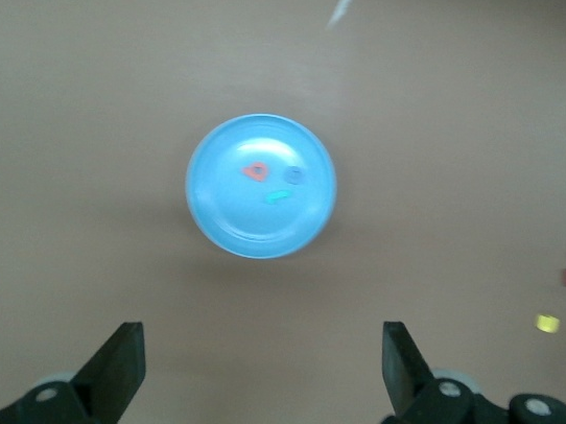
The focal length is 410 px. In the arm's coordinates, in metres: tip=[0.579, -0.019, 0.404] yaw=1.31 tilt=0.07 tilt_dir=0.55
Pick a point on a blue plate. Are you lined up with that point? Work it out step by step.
Blue plate: at (260, 184)
Going straight down, the gripper lands at: (268, 183)
Offset right in the picture ≈ -0.012 m
Offset up in the picture ≈ 0.000 m
Picture right, in the arm's axes = (cos(yaw), sin(yaw)) = (cos(1.31), sin(1.31)) = (0.258, 0.966)
Picture up, in the arm's axes = (-sin(yaw), cos(yaw)) = (-0.966, 0.258)
Move = offset right * picture right + offset up * picture up = -0.012 * (0.258, 0.966) + 0.000 * (-0.966, 0.258) = (-0.003, -0.012) m
New position = tip + move = (0.579, -0.019) + (-0.003, -0.012) = (0.576, -0.031) m
Distance to move = sqrt((-0.003)^2 + (-0.012)^2) = 0.012 m
Lined up (within 0.02 m)? 0.012 < 0.02, so yes
